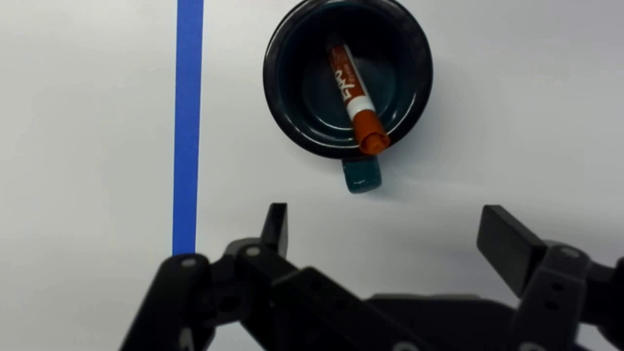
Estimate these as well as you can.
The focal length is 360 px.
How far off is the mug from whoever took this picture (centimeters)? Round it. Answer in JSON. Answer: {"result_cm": 24}
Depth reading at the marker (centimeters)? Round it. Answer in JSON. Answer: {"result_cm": 21}
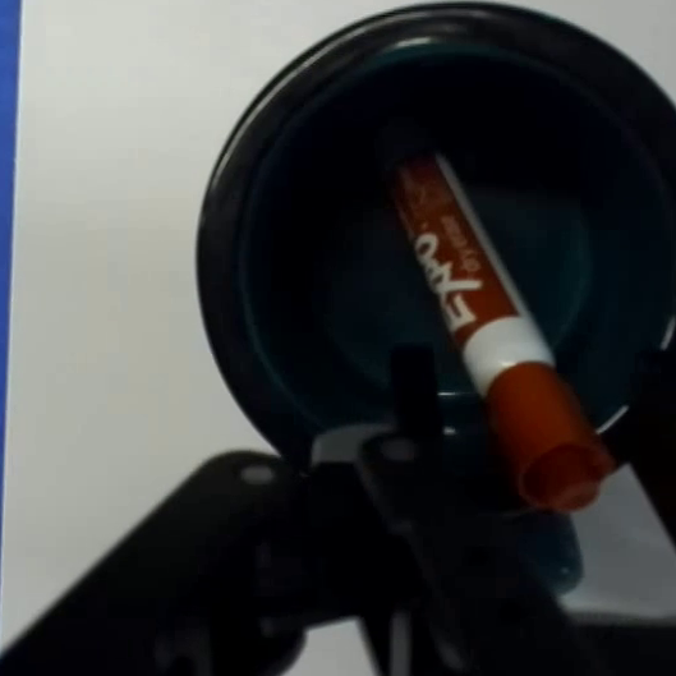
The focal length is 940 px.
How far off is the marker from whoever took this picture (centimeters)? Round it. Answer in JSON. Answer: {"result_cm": 17}
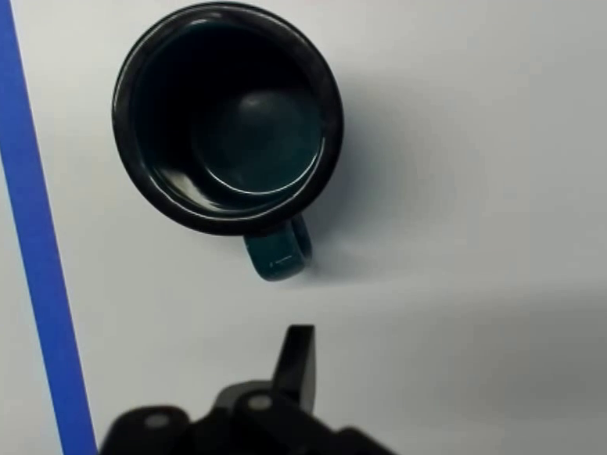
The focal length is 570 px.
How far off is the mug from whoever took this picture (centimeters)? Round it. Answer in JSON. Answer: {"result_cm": 33}
